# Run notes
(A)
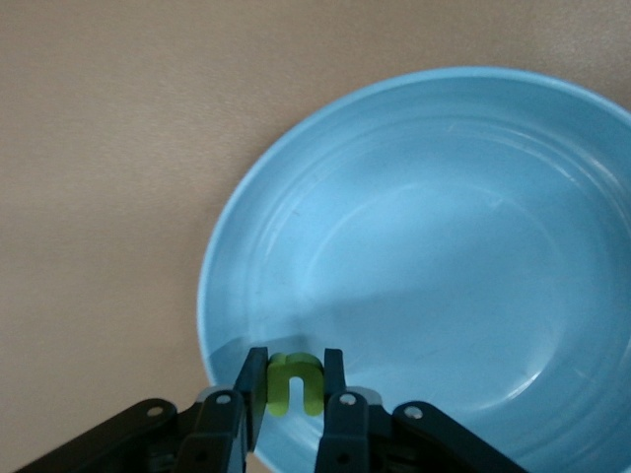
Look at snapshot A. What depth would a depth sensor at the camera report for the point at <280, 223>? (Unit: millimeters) Close to 160 mm.
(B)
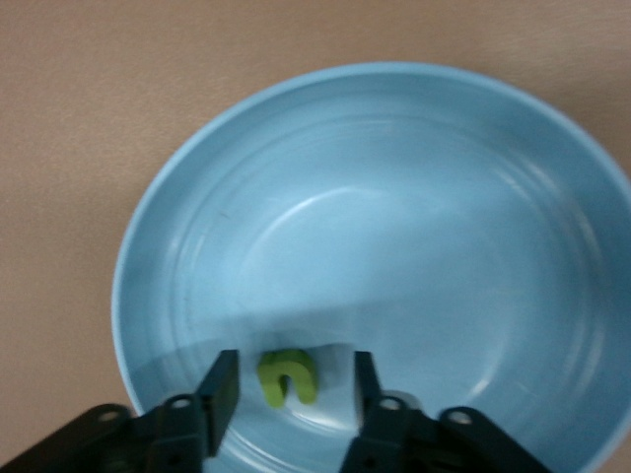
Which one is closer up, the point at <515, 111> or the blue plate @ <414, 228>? I'd say the point at <515, 111>.
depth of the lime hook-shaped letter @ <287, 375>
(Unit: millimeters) The lime hook-shaped letter @ <287, 375> sits about 169 mm away.
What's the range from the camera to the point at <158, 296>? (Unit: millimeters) I'd say 149 mm.
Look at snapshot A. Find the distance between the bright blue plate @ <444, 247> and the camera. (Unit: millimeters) Maybe 162 mm.
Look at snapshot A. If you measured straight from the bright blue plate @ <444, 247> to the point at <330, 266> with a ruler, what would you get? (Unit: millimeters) About 49 mm apart.
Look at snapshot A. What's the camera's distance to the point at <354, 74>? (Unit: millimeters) 153 mm or so.
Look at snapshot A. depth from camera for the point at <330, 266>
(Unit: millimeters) Depth: 168 mm.
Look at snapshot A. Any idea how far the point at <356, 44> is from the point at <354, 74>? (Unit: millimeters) Close to 11 mm.
